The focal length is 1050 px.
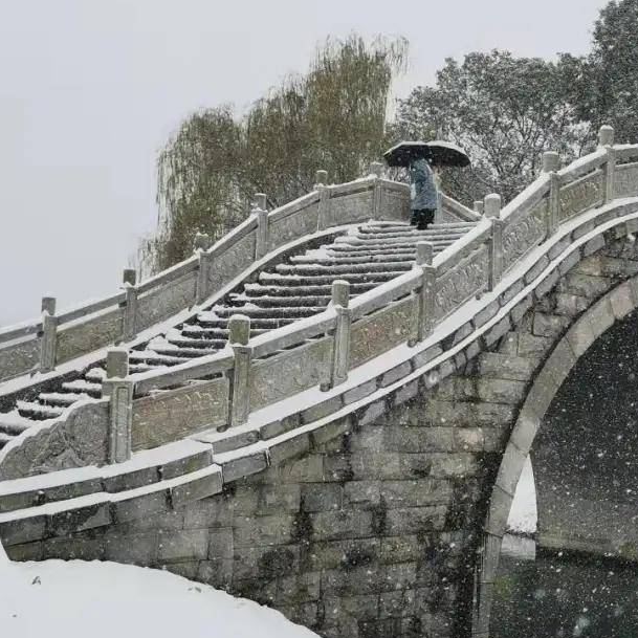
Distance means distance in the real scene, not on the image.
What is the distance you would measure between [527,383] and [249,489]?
369 cm

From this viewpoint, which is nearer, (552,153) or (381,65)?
(552,153)

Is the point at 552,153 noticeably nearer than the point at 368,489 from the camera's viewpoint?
No

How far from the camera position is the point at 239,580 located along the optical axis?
321 inches

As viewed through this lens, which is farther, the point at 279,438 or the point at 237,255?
the point at 237,255

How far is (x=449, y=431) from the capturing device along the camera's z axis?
9839mm

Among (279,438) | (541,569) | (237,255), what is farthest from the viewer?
(541,569)

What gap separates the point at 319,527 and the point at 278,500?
563mm

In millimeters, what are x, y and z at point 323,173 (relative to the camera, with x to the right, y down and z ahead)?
(65, -2141, 15451)

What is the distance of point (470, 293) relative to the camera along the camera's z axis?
10374 millimetres

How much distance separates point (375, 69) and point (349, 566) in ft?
62.8

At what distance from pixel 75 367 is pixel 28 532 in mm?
4783

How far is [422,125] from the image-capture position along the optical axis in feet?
92.5

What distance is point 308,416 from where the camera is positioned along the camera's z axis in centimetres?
856

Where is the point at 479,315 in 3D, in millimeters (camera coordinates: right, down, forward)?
(1554, -31, 10131)

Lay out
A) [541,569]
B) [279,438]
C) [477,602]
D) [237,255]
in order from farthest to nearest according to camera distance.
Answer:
[541,569] > [237,255] > [477,602] > [279,438]

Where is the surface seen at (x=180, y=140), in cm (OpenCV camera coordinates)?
(-354, -458, 2715)

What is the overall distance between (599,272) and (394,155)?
145 inches

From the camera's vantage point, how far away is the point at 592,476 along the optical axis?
18.9m

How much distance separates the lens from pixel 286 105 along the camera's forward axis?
26.4m

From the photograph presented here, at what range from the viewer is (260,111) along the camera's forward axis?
87.0 ft

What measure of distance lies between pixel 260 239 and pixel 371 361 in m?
5.13

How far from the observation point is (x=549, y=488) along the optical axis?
19558 millimetres
